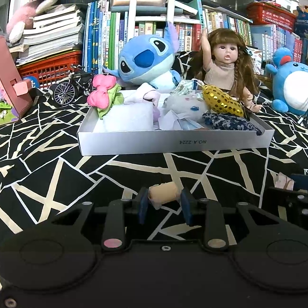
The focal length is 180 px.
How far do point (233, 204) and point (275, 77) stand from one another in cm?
52.0

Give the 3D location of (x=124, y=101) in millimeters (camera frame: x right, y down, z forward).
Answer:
(-62, -108, 356)

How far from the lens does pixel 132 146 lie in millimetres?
230

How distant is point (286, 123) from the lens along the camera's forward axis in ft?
1.185

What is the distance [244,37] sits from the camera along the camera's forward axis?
0.499m

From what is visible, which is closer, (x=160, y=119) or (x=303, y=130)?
(x=160, y=119)

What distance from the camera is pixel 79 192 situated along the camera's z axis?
17.8cm

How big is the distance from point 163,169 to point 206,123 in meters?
0.129

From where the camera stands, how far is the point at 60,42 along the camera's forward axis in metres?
0.370

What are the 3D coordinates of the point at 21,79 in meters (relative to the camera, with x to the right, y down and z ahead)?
(-0.423, -0.228, 0.406)

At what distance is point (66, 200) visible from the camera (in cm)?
16.7

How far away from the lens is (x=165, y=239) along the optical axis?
13.6cm

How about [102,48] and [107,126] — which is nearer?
[107,126]

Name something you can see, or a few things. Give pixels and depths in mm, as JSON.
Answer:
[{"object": "pink bow", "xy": [102, 91], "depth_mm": 288}, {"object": "round blue-and-white plush", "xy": [299, 87], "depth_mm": 369}, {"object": "white plush", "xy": [186, 104], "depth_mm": 298}, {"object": "navy patterned cloth", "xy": [228, 122], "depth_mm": 247}, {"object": "blue plush", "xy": [146, 61], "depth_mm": 367}, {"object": "long-haired doll", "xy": [226, 69], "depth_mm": 417}]

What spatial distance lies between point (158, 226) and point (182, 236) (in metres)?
0.023

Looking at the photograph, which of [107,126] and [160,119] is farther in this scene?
[160,119]

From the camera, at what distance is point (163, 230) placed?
0.473ft

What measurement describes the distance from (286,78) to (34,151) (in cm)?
66.1
